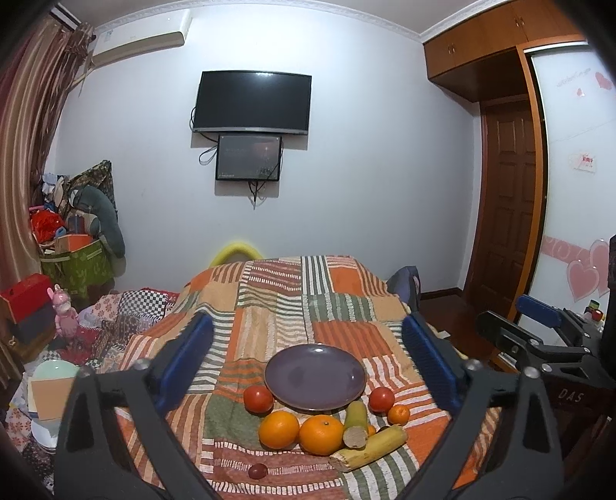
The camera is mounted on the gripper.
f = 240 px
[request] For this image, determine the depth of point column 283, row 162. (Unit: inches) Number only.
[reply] 56.8
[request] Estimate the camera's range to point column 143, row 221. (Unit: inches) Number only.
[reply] 51.5
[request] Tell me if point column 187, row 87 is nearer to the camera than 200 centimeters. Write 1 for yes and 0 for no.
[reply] 1
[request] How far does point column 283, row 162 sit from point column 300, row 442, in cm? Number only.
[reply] 145.8
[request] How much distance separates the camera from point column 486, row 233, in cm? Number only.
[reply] 176.5
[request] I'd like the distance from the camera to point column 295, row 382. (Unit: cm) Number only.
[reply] 39.7
